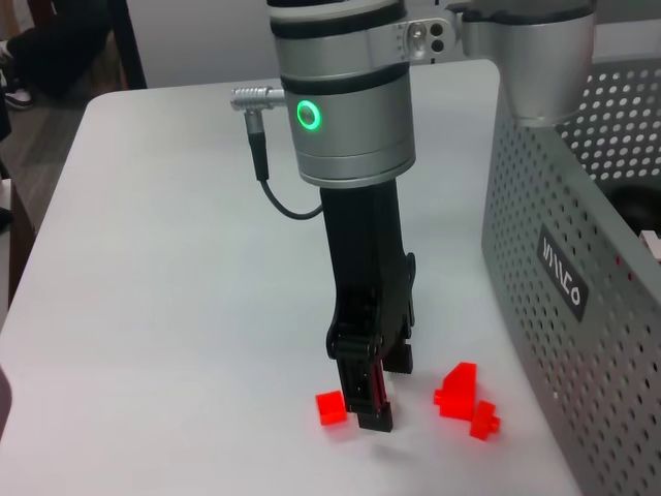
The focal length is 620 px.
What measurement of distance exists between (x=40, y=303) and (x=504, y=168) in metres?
0.34

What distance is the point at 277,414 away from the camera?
15.00 inches

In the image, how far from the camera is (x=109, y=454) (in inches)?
14.43

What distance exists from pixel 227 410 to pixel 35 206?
1.68 meters

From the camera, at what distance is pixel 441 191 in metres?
0.55

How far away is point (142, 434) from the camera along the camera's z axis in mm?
376

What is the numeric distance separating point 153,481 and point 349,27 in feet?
0.87

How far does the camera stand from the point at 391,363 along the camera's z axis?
0.38 meters

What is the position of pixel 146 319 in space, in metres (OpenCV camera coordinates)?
(-0.136, 0.048, 0.448)

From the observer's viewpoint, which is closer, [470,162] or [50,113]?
[470,162]

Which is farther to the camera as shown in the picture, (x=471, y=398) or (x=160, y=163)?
(x=160, y=163)

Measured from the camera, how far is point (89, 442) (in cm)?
37.3

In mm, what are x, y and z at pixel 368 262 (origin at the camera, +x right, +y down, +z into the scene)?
(15, 5, 295)

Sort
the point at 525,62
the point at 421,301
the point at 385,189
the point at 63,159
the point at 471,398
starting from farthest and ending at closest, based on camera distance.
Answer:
the point at 63,159, the point at 421,301, the point at 471,398, the point at 385,189, the point at 525,62

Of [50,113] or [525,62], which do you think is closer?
[525,62]

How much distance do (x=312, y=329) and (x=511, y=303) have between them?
0.441 feet

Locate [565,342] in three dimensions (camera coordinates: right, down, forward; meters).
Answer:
(0.115, 0.046, 0.317)

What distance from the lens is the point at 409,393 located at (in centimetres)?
38.8

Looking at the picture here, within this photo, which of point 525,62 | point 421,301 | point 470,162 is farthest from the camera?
point 470,162

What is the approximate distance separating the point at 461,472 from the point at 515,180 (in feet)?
0.55

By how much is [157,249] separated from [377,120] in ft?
1.01

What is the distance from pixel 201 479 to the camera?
35.2cm

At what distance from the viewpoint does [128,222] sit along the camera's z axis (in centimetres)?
53.6
